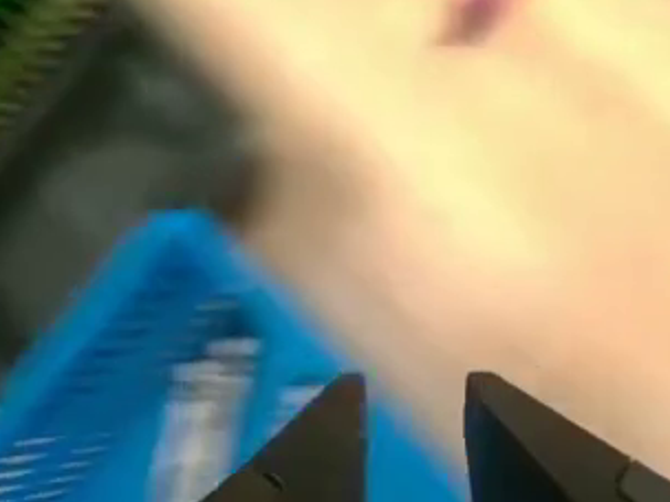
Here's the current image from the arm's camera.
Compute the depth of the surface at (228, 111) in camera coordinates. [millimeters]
about 225 mm
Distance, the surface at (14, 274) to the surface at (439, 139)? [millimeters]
about 151 mm
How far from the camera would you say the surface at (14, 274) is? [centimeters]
about 24.7 cm
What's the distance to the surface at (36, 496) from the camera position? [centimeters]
about 21.6 cm
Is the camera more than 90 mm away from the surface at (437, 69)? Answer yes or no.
yes
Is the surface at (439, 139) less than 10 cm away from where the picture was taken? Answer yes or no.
no
